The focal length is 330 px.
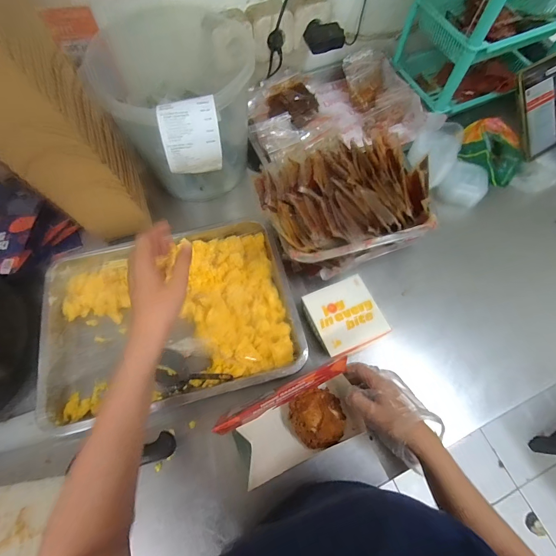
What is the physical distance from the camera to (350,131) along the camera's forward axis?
2.492ft

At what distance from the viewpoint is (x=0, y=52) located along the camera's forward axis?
0.318 meters

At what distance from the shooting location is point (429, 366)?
24.29 inches

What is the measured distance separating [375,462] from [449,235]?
1.443 feet

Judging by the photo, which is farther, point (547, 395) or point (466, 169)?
point (547, 395)

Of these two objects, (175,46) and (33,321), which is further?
(175,46)

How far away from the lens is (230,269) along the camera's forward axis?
593mm

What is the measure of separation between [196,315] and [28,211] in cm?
37.5

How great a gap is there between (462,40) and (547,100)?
0.651 ft

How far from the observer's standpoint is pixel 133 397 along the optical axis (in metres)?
0.328

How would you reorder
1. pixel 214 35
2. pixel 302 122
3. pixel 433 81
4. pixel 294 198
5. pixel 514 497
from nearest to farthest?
pixel 294 198 → pixel 214 35 → pixel 302 122 → pixel 433 81 → pixel 514 497

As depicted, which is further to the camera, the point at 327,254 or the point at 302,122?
the point at 302,122

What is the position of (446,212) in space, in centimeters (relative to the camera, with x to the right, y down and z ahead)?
(34.4, -13.4, 66.2)

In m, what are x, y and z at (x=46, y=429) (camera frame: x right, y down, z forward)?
(-0.319, 0.209, 0.457)

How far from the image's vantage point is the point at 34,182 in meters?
0.454

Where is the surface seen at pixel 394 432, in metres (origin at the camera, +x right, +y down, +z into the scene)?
(0.152, 0.201, 0.425)

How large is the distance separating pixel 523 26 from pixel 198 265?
2.740ft

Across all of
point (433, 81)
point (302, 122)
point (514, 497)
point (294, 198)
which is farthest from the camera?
point (514, 497)

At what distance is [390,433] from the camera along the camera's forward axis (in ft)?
1.403

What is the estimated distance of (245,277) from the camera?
586mm

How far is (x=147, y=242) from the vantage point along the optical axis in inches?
14.90

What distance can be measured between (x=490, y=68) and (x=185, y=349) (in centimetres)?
96.8

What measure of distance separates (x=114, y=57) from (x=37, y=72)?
27.7cm
